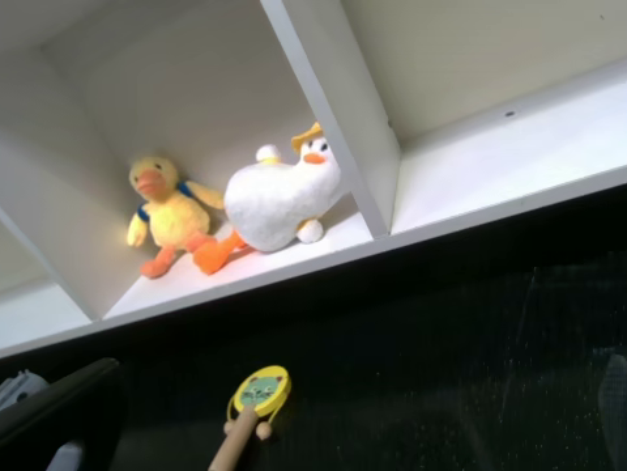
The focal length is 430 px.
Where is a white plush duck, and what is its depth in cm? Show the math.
Location: (282, 195)
Endpoints: (246, 167), (281, 246)
Span in the image = √((281 − 246)² + (246 − 167)²) = 86 px
Actual span ≈ 7.3 cm
Distance from the camera = focal length × actual span ÷ span in the image = 430 × 7.3 ÷ 86 = 36.5 cm
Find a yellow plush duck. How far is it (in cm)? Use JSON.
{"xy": [171, 213], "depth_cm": 45.7}
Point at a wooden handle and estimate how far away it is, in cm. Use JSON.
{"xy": [235, 440], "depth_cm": 31.4}
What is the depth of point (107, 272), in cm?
45.1
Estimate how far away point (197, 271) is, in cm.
41.6
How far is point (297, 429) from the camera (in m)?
0.32
